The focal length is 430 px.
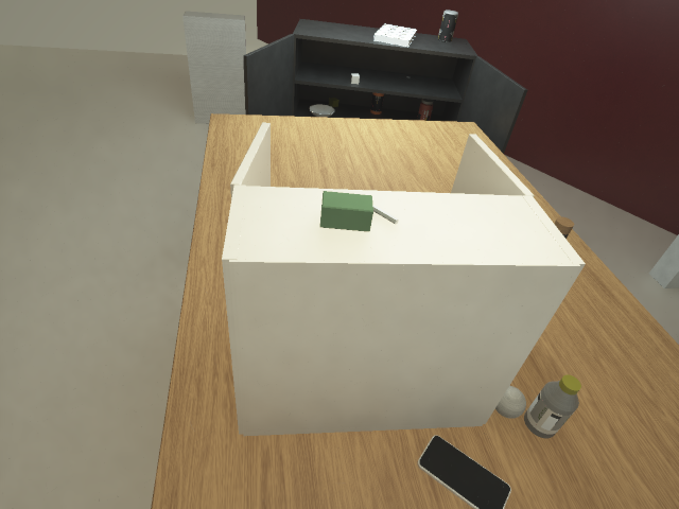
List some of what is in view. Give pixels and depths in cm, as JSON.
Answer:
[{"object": "bottle", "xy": [553, 406], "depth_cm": 72.2}, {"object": "ball", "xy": [511, 403], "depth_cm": 76.3}, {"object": "block", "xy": [346, 211], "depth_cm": 51.8}, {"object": "phone", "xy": [463, 475], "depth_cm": 70.0}]

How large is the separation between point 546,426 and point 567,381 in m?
0.100

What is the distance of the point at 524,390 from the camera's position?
0.846 meters

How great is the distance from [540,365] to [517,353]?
31.2cm

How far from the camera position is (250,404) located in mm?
661

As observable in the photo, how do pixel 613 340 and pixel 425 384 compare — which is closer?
pixel 425 384

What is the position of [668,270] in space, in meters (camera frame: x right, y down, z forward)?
(1.765, 0.088, 2.326)

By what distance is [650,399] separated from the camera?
2.824ft

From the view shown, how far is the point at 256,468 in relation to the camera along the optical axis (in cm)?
68.4

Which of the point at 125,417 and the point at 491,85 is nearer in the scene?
the point at 125,417

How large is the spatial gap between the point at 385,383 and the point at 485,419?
234 mm

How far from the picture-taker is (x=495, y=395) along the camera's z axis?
2.335 feet

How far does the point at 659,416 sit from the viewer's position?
833 mm

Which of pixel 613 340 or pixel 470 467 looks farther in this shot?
pixel 613 340

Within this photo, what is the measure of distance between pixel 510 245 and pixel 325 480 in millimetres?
457

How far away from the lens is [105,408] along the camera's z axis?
152.9 centimetres

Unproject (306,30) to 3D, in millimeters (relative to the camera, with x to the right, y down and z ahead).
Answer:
(-149, -1000, 1935)

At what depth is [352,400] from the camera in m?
0.680
